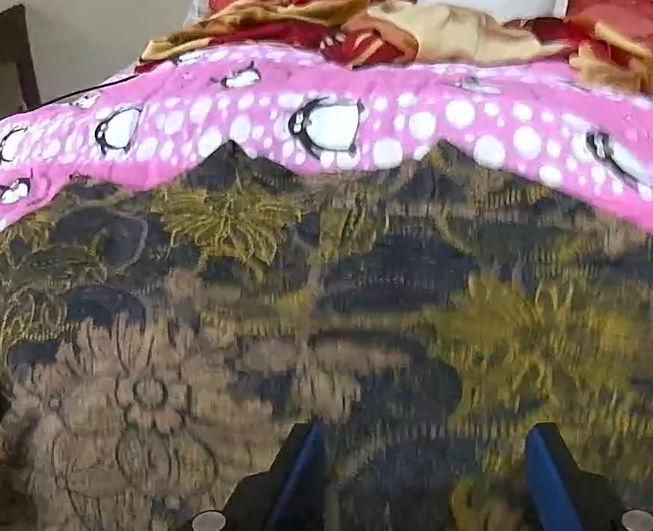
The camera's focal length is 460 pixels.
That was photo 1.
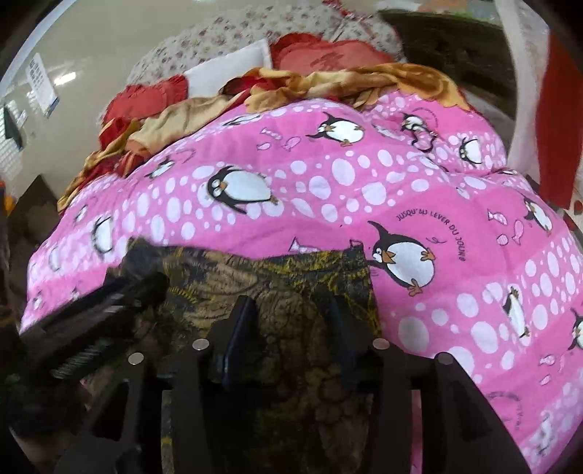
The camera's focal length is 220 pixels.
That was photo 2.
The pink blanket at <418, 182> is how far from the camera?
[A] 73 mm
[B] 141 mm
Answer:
[B] 141 mm
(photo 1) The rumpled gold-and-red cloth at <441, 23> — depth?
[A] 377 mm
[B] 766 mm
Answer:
[A] 377 mm
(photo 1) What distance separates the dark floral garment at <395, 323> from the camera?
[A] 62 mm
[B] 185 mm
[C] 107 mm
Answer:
[B] 185 mm
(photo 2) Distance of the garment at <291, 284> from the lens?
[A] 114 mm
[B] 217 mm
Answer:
[A] 114 mm
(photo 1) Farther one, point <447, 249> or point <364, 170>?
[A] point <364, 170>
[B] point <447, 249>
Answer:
[A] point <364, 170>
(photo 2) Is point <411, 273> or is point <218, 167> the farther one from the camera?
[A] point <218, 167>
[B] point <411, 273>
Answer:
[A] point <218, 167>
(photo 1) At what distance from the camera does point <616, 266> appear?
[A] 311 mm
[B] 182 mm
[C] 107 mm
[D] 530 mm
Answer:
[B] 182 mm
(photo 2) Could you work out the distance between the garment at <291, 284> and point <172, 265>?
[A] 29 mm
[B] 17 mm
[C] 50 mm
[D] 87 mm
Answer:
[D] 87 mm
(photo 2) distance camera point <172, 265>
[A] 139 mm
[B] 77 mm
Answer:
[A] 139 mm
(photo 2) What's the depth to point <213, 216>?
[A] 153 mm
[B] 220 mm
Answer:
[A] 153 mm
